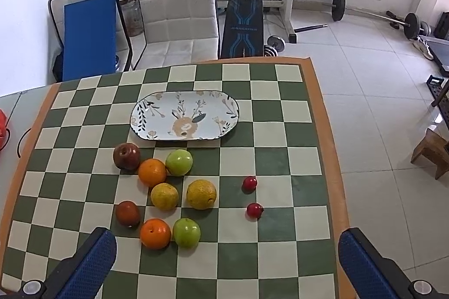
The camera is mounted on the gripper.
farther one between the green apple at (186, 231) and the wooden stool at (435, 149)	the wooden stool
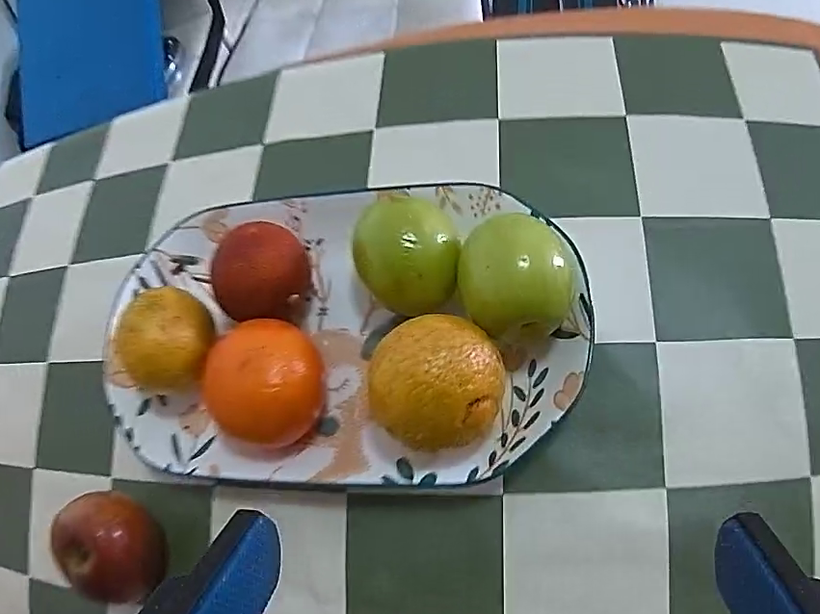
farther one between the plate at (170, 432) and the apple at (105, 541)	the plate
